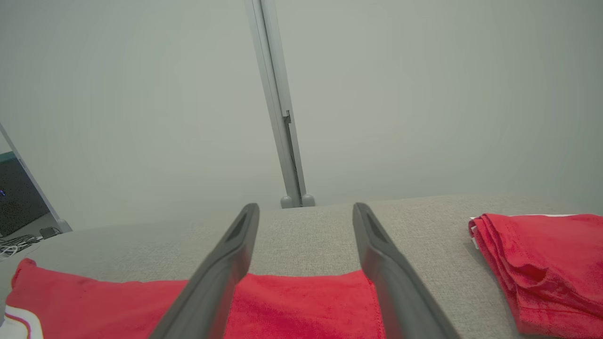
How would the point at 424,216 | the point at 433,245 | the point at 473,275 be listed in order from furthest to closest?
the point at 424,216
the point at 433,245
the point at 473,275

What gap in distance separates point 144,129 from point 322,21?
1.995 feet

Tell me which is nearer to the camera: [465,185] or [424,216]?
[424,216]

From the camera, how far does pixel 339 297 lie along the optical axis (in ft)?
0.64

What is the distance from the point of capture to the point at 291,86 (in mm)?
616

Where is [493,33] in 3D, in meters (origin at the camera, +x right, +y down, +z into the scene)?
(0.442, -0.353, 0.505)

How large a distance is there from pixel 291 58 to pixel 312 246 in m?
0.50

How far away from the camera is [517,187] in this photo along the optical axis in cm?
63.4

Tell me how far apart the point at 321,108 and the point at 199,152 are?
400 mm

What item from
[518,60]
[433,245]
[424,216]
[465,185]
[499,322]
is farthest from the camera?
[465,185]

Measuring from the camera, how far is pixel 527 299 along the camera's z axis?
16.3 centimetres

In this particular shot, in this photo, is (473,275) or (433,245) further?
(433,245)

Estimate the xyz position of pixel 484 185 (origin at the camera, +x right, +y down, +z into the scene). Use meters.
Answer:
(0.526, -0.007, 0.649)

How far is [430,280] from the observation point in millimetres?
224

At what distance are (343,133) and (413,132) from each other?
186 millimetres

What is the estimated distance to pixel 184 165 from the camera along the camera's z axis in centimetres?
75.5

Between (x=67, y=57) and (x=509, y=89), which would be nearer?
(x=509, y=89)

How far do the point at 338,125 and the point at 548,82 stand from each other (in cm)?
51.2

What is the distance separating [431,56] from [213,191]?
72.8 cm

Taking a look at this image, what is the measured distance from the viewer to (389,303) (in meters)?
0.07

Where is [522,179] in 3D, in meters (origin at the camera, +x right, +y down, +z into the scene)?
(0.620, -0.025, 0.625)

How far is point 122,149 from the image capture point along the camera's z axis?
761 mm

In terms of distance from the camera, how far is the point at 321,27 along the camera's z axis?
55.3 centimetres
